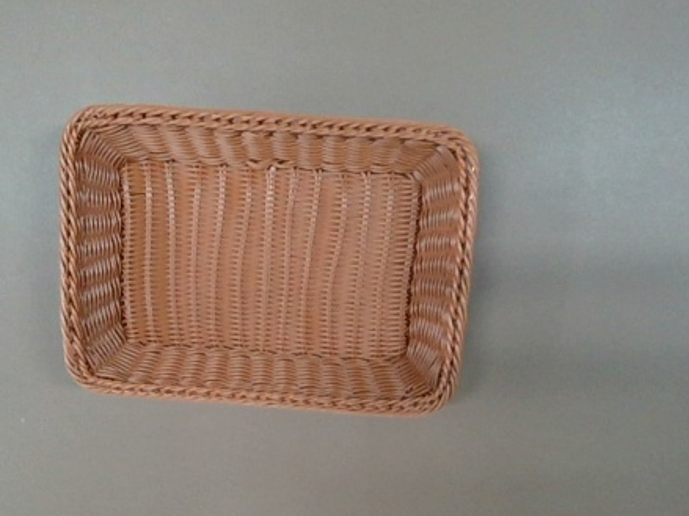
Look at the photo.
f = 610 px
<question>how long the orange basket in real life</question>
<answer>34.4cm</answer>
